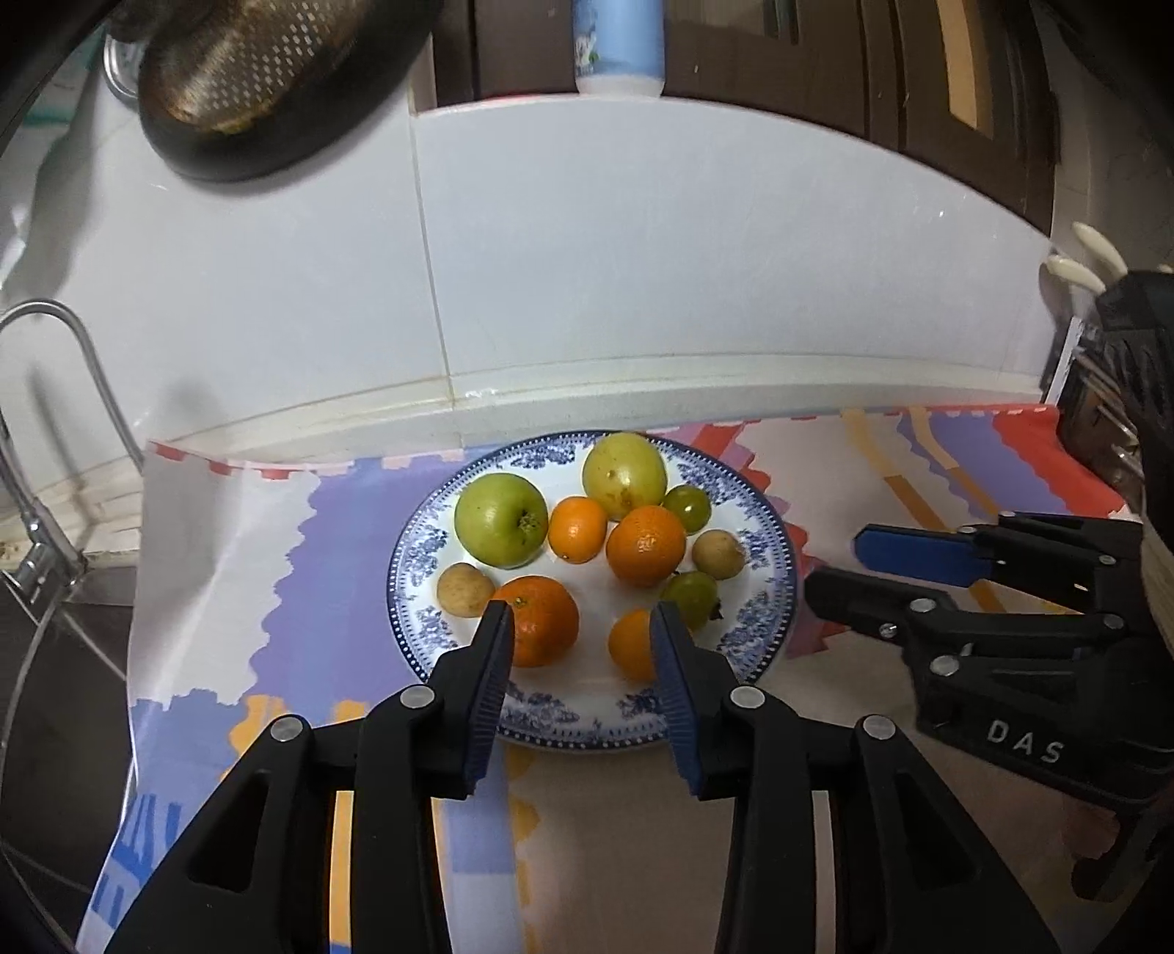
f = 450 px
The physical width of the green apple near x=499, y=518 comes out to 1.9 in.
The range from the camera to the plate is 6.8 in.
